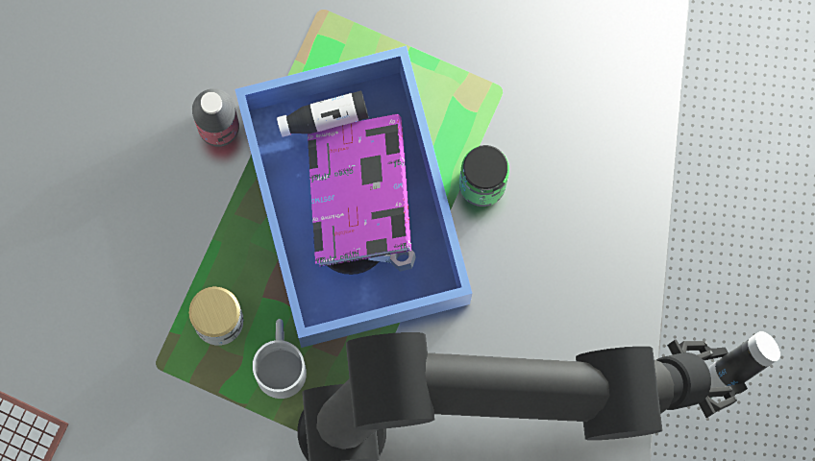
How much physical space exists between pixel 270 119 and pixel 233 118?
13.0cm

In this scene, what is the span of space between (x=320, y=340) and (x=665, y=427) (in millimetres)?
1067

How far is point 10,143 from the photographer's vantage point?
4.285 meters

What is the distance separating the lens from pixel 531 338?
424.3 cm

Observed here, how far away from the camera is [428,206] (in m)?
4.269

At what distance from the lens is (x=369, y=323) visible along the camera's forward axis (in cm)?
416.1

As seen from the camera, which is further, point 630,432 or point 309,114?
point 309,114

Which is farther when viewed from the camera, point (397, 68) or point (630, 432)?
point (397, 68)

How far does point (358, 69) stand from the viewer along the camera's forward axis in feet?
13.797

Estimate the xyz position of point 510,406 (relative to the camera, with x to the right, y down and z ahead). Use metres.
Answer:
(0.130, 0.222, 3.581)

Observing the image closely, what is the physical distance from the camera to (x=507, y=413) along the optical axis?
11.773 feet

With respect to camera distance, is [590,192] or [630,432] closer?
[630,432]

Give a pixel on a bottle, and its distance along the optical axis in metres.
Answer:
(745, 361), 3.838 metres

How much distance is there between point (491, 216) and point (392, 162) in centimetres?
19.8

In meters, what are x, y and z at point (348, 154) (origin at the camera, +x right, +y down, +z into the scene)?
(-0.087, -0.113, 4.193)

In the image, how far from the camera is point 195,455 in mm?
4213

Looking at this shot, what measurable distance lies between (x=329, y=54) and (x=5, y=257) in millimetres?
575

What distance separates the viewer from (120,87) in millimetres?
4299
